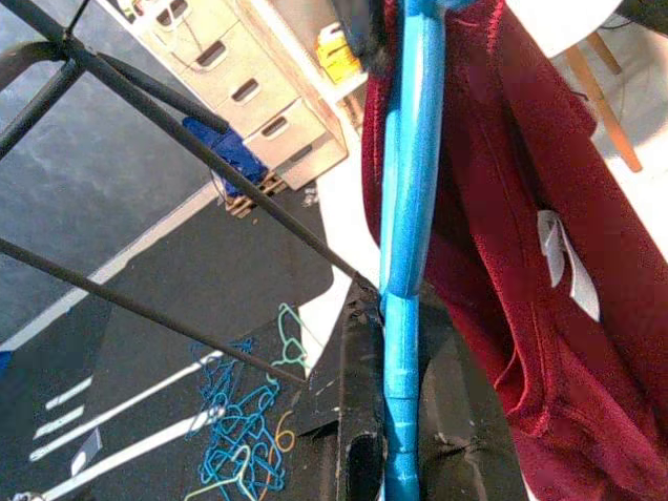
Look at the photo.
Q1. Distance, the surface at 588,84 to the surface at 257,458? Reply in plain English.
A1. The estimated distance from the surface at 257,458 to the surface at 588,84 is 1.180 m.

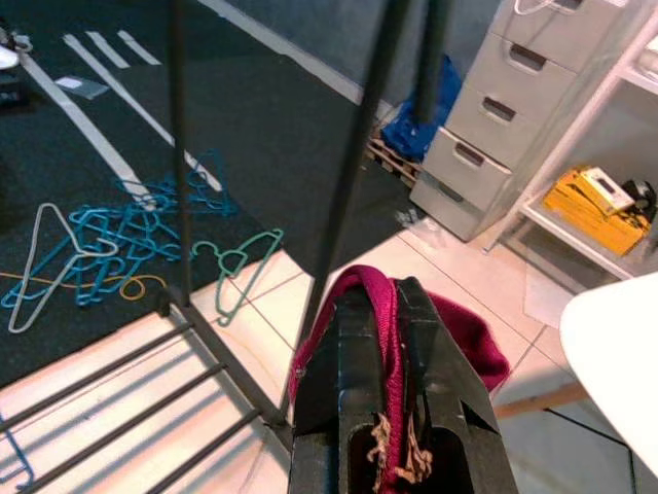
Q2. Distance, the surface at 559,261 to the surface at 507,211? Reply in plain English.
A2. The estimated distance from the surface at 507,211 to the surface at 559,261 is 0.257 m.

